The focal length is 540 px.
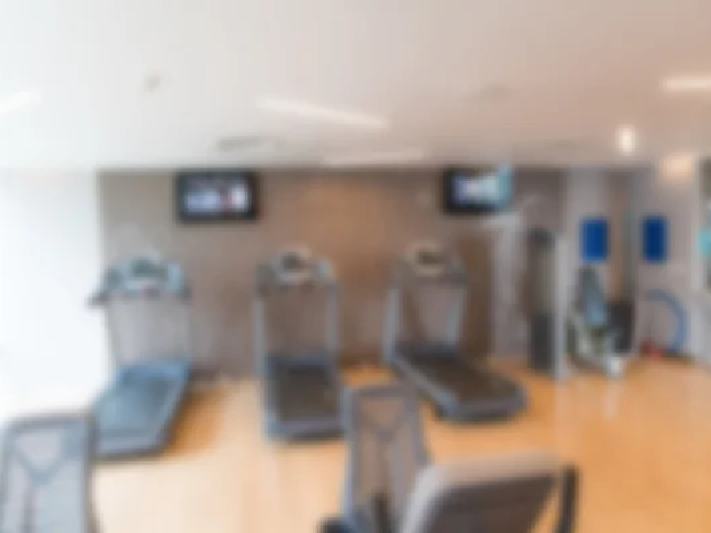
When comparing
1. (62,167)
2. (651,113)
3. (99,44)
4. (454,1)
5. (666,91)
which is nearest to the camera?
(454,1)

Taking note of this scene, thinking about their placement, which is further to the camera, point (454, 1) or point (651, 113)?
point (651, 113)

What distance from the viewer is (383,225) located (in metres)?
6.65

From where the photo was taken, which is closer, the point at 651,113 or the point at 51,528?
the point at 51,528

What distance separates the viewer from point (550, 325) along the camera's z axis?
614 cm

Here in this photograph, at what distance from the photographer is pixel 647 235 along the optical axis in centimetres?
679

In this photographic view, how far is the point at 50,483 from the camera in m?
2.38

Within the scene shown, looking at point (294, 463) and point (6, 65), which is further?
point (294, 463)

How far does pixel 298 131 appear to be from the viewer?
4.02 meters

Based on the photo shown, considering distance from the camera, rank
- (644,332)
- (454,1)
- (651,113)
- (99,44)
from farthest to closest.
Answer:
1. (644,332)
2. (651,113)
3. (99,44)
4. (454,1)

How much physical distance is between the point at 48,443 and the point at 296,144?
3.01 metres

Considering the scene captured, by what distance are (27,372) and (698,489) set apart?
20.9 ft

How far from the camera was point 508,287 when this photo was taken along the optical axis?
683cm

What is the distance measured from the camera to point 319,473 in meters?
3.93

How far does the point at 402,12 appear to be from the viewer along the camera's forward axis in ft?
5.87

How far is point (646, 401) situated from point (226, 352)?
4534mm

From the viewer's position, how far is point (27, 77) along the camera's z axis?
256cm

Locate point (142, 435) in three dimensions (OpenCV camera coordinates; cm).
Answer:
(-170, 134, 436)

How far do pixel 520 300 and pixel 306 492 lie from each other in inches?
163

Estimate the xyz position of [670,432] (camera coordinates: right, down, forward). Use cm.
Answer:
(264, 139, 447)

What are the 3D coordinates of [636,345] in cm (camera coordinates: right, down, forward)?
(362, 102, 686)

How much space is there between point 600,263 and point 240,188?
473cm

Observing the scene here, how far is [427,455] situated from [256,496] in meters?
1.49
